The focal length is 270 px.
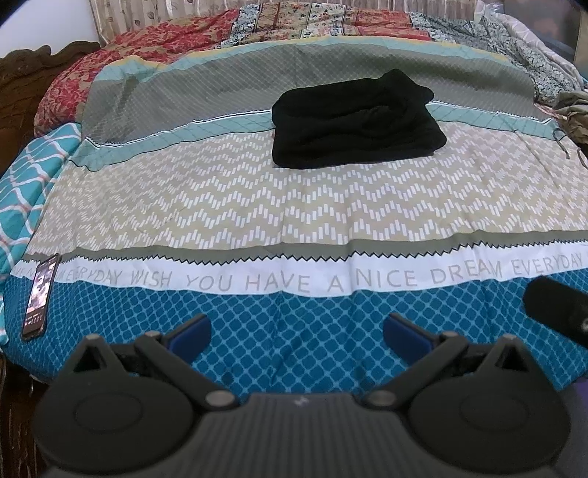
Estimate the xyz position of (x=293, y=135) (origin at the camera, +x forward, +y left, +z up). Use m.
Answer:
(0.354, 0.010, 0.161)

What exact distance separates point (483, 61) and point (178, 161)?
77.1 centimetres

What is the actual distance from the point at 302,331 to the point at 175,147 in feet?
1.43

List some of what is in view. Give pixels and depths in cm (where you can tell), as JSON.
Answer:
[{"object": "bedspread", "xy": [294, 213], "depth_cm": 31.7}, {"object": "phone", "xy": [40, 294]}]

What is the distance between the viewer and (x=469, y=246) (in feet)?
0.81

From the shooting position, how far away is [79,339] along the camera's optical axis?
234 mm

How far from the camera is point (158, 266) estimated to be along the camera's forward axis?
0.28 metres

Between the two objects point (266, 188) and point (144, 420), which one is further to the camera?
point (266, 188)

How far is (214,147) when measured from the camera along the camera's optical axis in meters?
0.43

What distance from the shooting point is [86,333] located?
9.27 inches

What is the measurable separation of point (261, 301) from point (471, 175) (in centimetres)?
32.2

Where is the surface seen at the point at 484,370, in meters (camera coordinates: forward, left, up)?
(0.063, -0.055, -0.035)

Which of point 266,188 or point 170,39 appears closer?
point 266,188

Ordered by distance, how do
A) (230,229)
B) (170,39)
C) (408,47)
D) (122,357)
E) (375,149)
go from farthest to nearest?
(170,39)
(408,47)
(375,149)
(230,229)
(122,357)

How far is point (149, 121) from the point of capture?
0.56 meters

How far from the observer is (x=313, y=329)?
0.23m

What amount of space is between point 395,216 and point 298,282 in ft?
0.44

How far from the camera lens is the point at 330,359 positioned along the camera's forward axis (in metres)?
0.20
